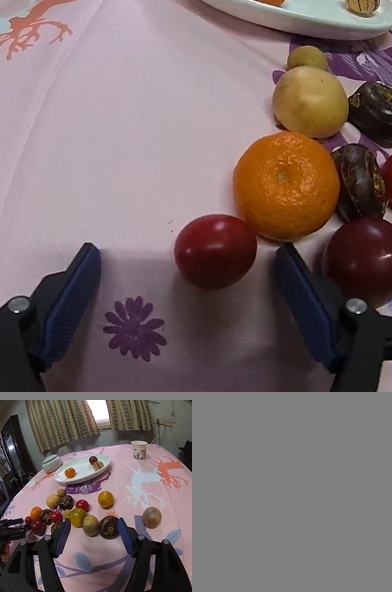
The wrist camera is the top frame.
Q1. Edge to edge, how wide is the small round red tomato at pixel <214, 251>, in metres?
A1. about 0.032 m

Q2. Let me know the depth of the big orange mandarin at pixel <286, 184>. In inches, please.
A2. about 4.2 in

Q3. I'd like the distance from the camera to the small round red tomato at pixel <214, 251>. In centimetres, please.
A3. about 10.3 cm

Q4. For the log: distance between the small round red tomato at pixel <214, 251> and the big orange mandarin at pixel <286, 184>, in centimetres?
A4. about 3.6 cm

